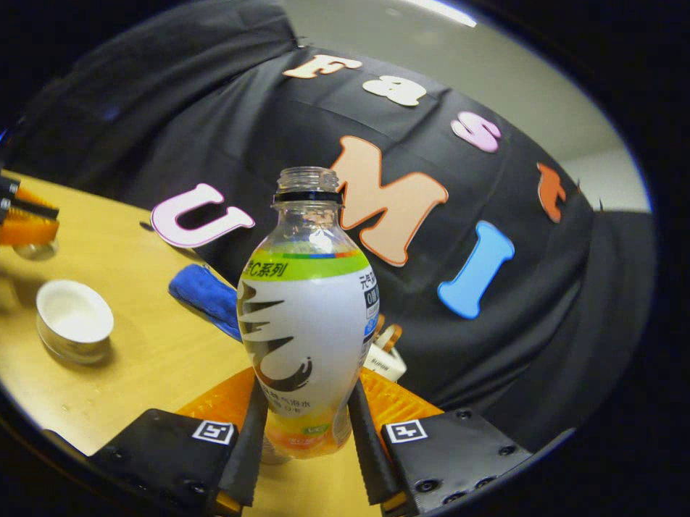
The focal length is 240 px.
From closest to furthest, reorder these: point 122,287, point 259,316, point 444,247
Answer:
point 259,316 → point 122,287 → point 444,247

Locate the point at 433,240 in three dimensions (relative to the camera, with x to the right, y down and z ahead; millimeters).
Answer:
(266, -63, 662)

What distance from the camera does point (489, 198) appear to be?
66.2 cm

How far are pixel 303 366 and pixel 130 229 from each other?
74.6cm

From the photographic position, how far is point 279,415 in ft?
0.290

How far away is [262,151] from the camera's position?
756 mm

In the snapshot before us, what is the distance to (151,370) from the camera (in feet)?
0.578

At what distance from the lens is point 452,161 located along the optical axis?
691 mm

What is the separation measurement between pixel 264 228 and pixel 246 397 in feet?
2.221

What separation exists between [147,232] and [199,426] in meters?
0.772

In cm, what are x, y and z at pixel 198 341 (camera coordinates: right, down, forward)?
(-23.3, 15.5, 30.1)

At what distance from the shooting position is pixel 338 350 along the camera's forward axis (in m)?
0.079

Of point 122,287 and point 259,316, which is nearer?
point 259,316

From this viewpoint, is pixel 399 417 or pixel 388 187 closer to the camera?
pixel 399 417

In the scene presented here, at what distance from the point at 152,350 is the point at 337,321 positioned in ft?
1.003

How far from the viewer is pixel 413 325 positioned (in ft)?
2.056

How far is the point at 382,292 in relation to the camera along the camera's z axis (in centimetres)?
65.8
